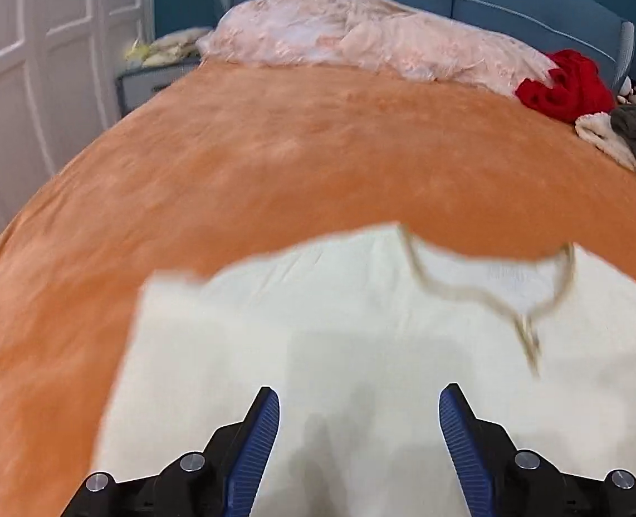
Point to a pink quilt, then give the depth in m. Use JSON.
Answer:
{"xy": [368, 34], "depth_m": 0.857}

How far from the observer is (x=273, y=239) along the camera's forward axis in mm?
288

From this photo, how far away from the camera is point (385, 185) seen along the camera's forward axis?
36.5 cm

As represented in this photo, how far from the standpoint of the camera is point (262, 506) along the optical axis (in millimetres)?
123

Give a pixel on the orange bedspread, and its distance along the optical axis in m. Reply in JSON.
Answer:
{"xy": [246, 156], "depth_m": 0.408}

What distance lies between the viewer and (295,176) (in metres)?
0.371

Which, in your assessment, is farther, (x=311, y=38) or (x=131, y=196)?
(x=311, y=38)

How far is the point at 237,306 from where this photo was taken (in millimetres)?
203

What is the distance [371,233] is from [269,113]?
38.7cm

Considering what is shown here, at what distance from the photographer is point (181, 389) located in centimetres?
16.0

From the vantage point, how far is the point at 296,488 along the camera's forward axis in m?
0.130

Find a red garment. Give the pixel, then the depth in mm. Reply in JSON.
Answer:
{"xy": [568, 85], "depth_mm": 811}

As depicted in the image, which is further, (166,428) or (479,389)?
(479,389)

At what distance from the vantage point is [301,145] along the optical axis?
43.7cm

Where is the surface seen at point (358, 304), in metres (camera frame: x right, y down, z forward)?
(0.025, 0.028, 0.210)

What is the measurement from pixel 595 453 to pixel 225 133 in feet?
1.770

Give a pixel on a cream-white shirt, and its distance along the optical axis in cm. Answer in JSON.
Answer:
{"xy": [334, 334], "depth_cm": 19.4}

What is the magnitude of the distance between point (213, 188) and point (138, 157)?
16.8 cm

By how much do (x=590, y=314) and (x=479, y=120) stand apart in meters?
0.532

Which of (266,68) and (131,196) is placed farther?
(266,68)

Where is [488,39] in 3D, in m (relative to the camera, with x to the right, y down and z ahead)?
(0.531, -0.769, 0.885)
